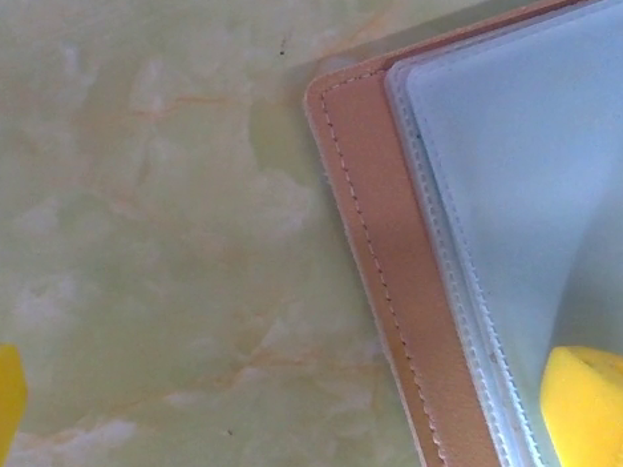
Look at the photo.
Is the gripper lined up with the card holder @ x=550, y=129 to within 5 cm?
no
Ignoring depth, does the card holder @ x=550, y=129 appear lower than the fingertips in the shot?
no
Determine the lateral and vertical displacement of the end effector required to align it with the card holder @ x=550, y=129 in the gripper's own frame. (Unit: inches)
right by 2.1 in and up by 1.2 in
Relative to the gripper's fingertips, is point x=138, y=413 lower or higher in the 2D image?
lower
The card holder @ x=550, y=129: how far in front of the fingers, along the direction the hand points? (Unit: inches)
around 1.0 in
